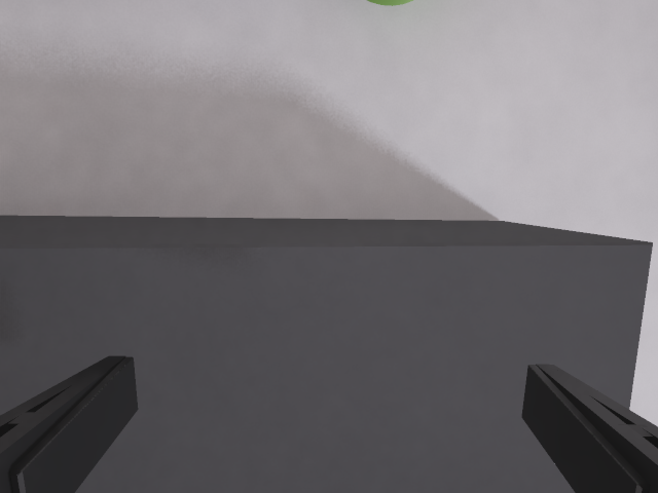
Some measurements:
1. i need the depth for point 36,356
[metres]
Around 0.10 m
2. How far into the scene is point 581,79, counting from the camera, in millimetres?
Around 216 mm
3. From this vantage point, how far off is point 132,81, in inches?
Around 7 in
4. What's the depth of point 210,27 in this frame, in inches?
Around 7 in
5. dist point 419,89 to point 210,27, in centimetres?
Around 9 cm
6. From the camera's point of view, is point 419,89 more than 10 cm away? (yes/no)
Yes
